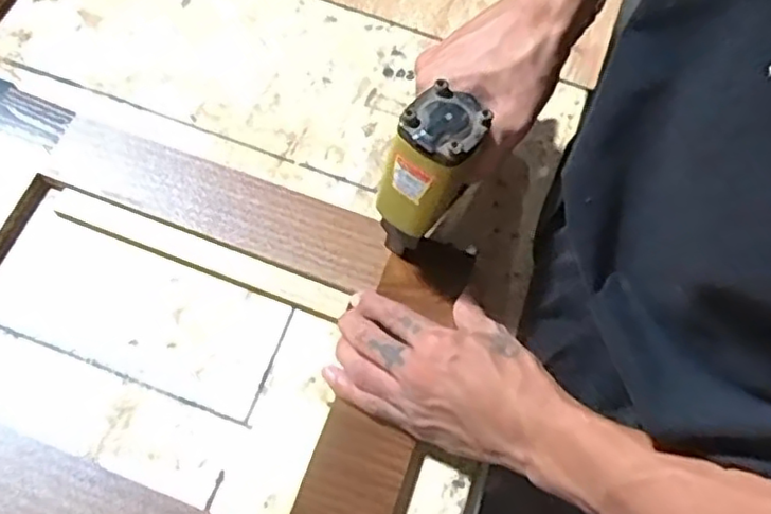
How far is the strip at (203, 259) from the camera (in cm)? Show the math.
Edges: (57, 199), (344, 308)
Real size ≈ 22.4 cm
Size in the image = sqrt((344 - 57)^2 + (308 - 199)^2) = 307 px
Focal length ≈ 700 px
Distance from the camera = focal length * real size / size in the image = 700 * 22.4 / 307 = 51.1 cm
